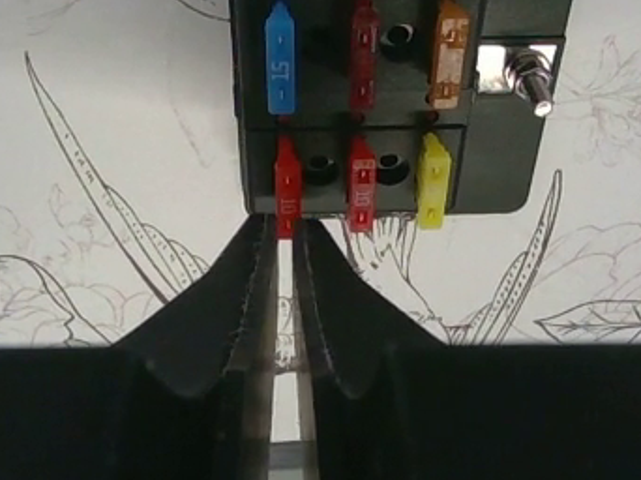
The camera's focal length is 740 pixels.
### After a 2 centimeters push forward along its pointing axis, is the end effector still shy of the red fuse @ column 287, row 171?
No

